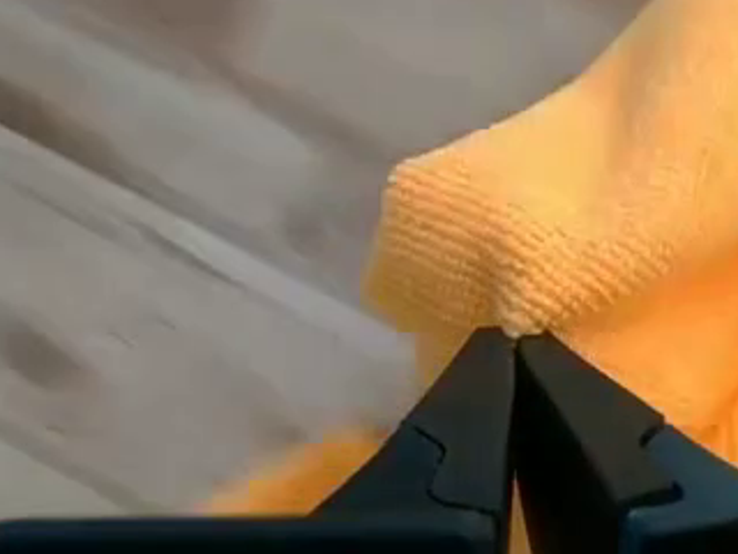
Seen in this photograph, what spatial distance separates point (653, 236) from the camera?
123 mm

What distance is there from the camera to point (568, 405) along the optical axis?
79mm

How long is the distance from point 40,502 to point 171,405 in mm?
56

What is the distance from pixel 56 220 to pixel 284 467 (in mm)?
122

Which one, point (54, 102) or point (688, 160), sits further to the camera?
point (54, 102)

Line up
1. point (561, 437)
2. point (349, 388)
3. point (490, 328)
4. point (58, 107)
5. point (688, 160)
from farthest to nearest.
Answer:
1. point (58, 107)
2. point (349, 388)
3. point (688, 160)
4. point (490, 328)
5. point (561, 437)

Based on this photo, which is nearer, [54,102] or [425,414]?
[425,414]

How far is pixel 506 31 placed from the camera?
25.8 cm

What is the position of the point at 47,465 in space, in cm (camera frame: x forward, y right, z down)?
(27.3, -10.9, 6.4)

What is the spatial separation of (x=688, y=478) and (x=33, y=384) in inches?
10.18

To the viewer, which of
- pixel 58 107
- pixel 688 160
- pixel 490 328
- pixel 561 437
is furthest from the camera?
pixel 58 107

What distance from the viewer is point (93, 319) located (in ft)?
0.903

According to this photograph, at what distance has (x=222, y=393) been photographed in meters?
0.264

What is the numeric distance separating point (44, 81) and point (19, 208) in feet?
0.158

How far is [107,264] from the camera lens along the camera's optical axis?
276mm

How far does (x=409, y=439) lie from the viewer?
0.236 feet

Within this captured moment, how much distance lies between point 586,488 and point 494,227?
5.7cm

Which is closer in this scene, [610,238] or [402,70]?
[610,238]

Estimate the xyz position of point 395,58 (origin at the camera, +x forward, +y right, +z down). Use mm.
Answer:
(264, 10, -78)

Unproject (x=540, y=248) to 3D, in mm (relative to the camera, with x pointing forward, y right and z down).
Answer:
(115, 27, -5)

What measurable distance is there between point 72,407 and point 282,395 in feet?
0.244

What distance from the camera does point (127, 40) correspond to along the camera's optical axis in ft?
0.929

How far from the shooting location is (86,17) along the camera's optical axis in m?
0.287
